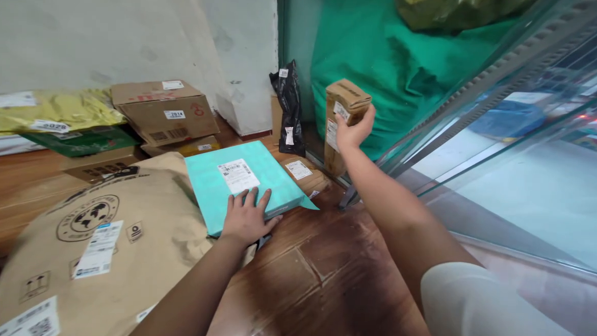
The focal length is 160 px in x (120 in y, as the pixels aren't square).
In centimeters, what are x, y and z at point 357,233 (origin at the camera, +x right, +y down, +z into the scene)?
(23.2, 34.2, 64.6)

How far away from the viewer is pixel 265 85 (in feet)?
2.660

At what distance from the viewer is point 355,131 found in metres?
0.325

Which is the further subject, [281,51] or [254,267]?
[281,51]

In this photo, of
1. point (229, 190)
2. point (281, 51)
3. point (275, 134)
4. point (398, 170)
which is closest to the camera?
point (229, 190)

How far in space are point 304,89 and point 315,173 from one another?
0.554m

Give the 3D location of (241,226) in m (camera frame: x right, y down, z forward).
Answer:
(-0.113, 0.150, 0.325)

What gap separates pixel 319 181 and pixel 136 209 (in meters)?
0.541

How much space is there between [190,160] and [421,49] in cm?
69.2

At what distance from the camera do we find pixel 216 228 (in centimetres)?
35.1

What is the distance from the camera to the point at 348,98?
301 mm

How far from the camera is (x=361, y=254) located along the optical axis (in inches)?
23.57

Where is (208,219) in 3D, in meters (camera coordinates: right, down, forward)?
(-0.195, 0.147, 0.359)

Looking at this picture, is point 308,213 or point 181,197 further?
point 308,213

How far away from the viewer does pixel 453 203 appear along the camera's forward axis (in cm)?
83.5

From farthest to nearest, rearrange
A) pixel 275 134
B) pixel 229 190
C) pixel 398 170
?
pixel 275 134 → pixel 398 170 → pixel 229 190

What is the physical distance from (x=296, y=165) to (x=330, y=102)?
15.81 inches

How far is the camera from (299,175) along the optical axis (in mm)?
662

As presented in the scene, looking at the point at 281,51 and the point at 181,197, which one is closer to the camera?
the point at 181,197

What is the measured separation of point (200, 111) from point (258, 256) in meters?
0.762

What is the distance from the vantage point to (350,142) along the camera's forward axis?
32.8 cm

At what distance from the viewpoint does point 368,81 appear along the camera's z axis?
0.501 metres

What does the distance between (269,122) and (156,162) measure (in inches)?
25.33
